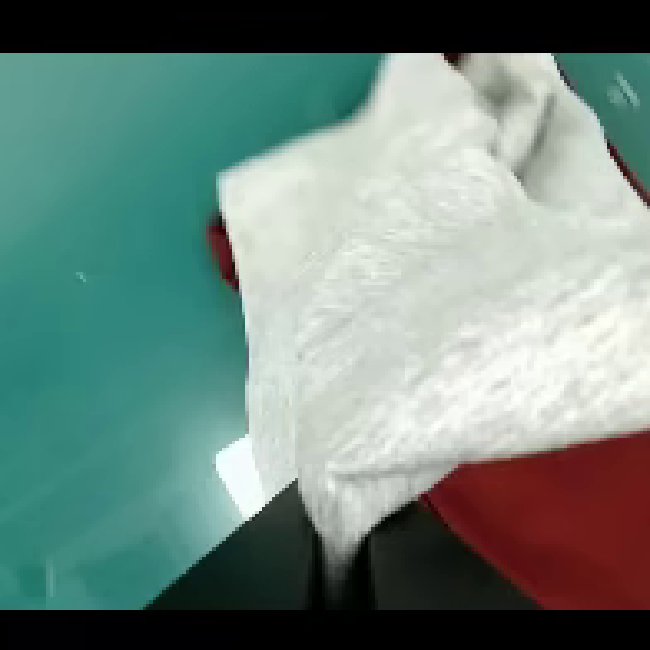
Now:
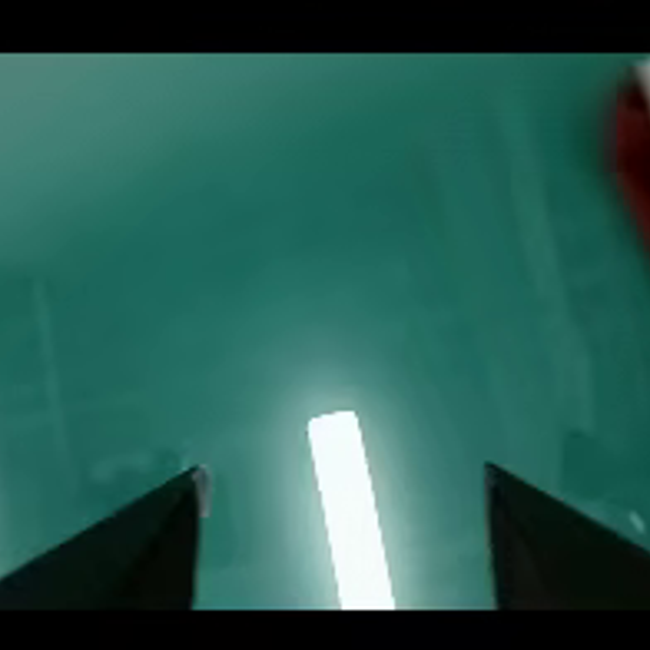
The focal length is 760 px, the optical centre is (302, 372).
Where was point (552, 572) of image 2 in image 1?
on the gripper
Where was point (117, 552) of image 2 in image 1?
on the gripper
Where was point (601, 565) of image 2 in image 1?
on the gripper
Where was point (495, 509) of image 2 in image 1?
on the gripper
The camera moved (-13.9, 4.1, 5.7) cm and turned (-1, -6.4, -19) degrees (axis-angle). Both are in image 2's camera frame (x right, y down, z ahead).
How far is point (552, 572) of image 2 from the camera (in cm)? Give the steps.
Same point in image 1: it moves with the camera, so can't triangulate
Depth: about 12.4 cm
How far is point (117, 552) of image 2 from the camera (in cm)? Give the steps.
Same point in image 1: it moves with the camera, so can't triangulate
Depth: about 12.4 cm
